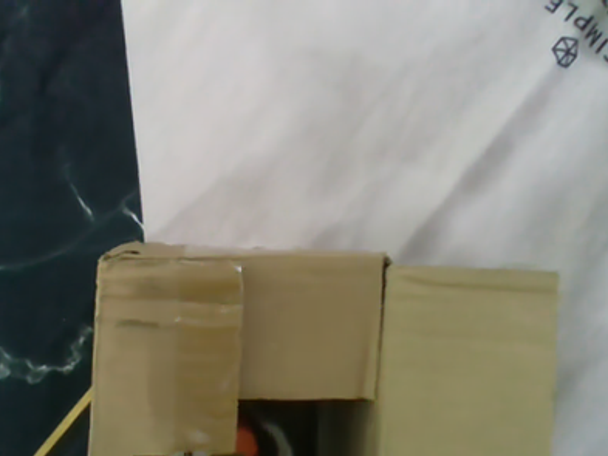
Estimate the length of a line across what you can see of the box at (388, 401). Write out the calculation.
Real size ≈ 15.5 cm
Edges: (94, 380), (552, 414)
Size in the image = √((552 - 94)² + (414 - 380)²) = 459 px
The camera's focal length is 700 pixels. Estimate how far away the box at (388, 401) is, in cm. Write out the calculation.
Distance = focal length × real size / size in the image = 700 × 15.5 / 459 = 23.6 cm
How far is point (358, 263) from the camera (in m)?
0.255
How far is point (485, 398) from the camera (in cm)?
24.5
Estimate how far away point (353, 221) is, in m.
0.404
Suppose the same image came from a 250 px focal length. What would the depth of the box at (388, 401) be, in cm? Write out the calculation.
Distance = focal length × real size / size in the image = 250 × 15.5 / 459 = 8.4 cm
